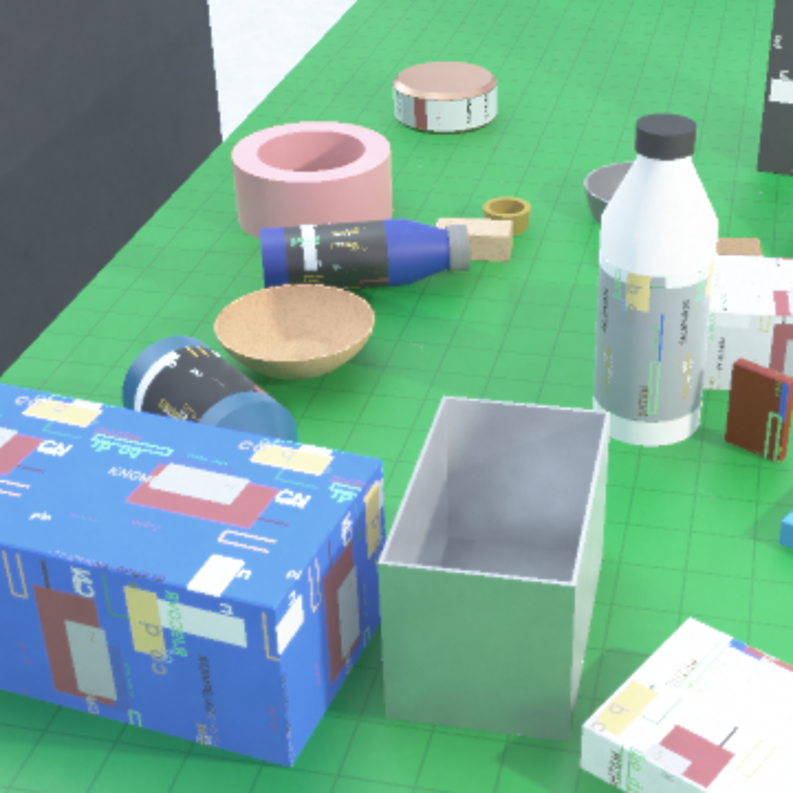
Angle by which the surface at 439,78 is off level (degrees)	0
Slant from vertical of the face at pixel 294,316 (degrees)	46
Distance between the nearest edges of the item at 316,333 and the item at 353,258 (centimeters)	2.5
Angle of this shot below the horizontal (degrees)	32
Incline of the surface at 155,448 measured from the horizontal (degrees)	0
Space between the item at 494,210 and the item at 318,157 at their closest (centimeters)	6.7
